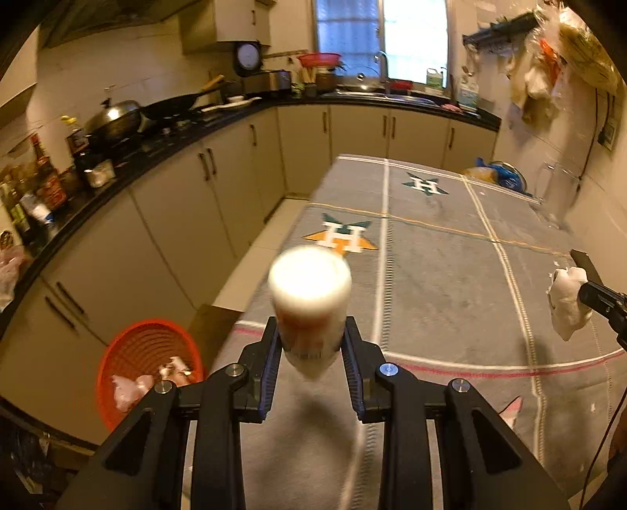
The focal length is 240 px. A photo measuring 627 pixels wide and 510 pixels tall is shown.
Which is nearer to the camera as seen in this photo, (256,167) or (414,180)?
(414,180)

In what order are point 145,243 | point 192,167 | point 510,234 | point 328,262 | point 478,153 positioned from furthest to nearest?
point 478,153
point 192,167
point 145,243
point 510,234
point 328,262

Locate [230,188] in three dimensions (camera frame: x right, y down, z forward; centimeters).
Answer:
(-40.6, -35.8, 111.9)

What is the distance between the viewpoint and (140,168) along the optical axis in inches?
23.06

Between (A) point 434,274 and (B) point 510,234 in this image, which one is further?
(B) point 510,234

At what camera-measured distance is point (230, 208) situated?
1.164 metres

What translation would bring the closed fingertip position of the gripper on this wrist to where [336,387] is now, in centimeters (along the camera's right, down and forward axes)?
(2.2, 7.8, 6.3)

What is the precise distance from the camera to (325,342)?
8.9cm

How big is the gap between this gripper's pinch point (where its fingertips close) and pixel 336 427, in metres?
0.113

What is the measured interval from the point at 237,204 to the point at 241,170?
186 millimetres

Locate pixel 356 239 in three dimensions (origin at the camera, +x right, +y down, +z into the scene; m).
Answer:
(0.063, -0.030, 0.339)

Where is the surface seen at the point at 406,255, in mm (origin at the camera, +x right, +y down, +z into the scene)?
(131, -7, 314)

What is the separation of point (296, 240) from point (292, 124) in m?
1.374

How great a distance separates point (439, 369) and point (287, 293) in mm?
204

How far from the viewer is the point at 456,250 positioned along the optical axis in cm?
31.8

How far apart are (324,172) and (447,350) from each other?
156.9 cm

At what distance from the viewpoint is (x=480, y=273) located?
28.3cm

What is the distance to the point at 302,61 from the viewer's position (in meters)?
1.349

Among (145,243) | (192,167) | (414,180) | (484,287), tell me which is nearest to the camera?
(484,287)

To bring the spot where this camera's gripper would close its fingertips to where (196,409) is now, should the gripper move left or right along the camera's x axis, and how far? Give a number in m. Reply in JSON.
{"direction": "left", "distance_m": 0.038}

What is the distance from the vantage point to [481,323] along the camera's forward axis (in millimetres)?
227

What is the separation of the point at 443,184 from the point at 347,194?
0.241 meters

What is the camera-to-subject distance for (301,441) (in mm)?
159

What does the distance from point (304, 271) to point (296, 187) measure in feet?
5.825

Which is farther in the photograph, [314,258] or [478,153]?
[478,153]

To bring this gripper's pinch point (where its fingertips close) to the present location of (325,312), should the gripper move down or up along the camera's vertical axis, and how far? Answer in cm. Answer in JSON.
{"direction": "up", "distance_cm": 1.8}

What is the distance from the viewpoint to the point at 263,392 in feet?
0.235
